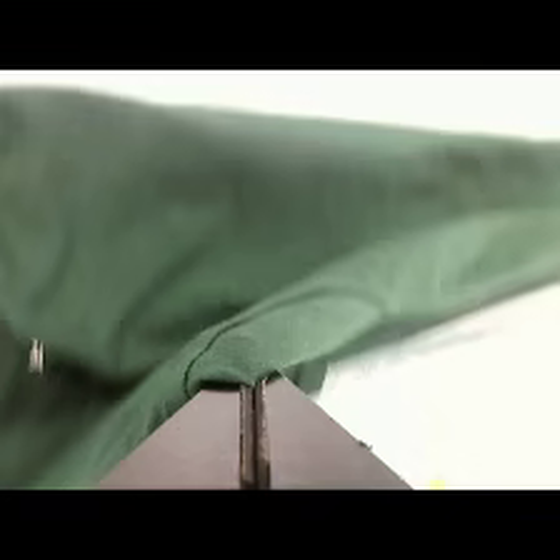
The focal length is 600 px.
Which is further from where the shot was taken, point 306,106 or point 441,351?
point 441,351

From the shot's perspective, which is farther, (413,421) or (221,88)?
(413,421)

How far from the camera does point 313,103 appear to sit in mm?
372

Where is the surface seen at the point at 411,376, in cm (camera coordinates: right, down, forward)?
(11.6, 6.7, 46.5)

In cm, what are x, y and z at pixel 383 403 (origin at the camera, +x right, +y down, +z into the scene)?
(9.1, 8.5, 44.7)

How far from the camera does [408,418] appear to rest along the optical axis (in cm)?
46.7

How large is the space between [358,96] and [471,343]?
0.239 metres

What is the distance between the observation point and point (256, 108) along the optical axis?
0.343 m

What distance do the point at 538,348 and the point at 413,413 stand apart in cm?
19.0

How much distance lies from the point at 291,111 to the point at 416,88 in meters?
0.126

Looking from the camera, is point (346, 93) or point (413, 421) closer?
point (346, 93)

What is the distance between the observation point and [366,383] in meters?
0.434

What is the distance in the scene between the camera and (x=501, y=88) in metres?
0.499

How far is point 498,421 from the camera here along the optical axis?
0.552 meters

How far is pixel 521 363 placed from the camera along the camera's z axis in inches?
22.32

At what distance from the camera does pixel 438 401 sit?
1.613ft

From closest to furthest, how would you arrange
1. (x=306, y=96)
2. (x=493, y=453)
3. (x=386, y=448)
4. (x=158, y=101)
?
(x=158, y=101) → (x=306, y=96) → (x=386, y=448) → (x=493, y=453)

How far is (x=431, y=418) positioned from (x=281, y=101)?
0.929ft

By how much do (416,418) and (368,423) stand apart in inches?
2.20

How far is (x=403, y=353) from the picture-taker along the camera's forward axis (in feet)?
1.495

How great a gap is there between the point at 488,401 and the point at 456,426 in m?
0.051

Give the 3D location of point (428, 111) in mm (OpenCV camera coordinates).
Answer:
(124, -132, 444)

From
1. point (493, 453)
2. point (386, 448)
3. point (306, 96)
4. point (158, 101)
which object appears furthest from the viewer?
point (493, 453)
